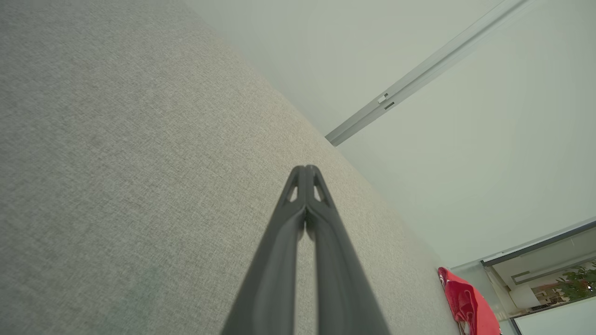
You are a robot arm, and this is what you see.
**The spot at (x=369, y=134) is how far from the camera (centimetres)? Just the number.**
83.5

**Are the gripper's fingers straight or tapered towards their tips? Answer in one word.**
Tapered

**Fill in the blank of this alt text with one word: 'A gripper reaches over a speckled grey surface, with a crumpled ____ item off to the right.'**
red

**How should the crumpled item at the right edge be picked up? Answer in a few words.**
Gently pinch a loose fold

